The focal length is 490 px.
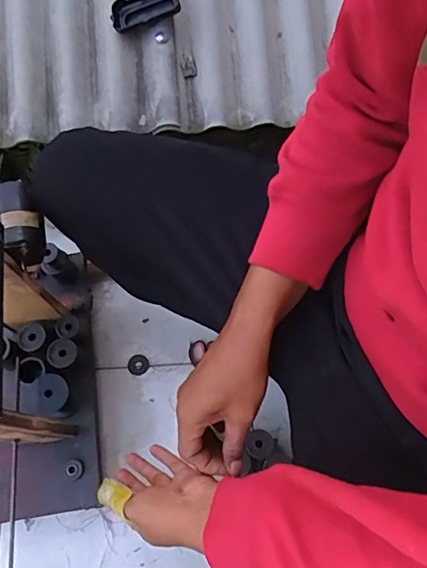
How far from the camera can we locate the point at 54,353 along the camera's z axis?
73.3cm

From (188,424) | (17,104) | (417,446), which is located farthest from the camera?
(17,104)

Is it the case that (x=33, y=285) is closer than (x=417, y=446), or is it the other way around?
(x=417, y=446)

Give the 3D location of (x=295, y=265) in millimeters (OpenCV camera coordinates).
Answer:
(77, -17, 458)

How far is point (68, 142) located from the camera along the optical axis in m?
0.615

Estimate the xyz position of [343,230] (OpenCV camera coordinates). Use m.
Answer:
(0.122, -0.051, 0.460)

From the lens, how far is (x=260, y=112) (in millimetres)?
777

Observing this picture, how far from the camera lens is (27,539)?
0.743 metres

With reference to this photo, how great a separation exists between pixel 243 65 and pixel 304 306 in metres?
0.478

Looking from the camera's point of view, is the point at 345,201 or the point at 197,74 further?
the point at 197,74

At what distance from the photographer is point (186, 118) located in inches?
30.83

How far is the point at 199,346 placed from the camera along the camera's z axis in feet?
2.751

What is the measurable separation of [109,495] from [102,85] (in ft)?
2.027

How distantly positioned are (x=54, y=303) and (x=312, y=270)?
0.411 meters

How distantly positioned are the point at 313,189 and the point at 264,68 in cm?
44.0

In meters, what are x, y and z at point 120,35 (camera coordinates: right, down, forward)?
(-0.148, -0.395, 0.791)

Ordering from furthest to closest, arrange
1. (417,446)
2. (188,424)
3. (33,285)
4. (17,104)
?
(17,104), (33,285), (188,424), (417,446)

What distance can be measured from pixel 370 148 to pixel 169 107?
0.426m

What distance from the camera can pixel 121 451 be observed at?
0.788 meters

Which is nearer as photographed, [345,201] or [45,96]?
[345,201]

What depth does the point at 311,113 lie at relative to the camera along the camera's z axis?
458 millimetres

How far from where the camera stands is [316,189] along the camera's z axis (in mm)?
437

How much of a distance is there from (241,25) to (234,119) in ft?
0.519
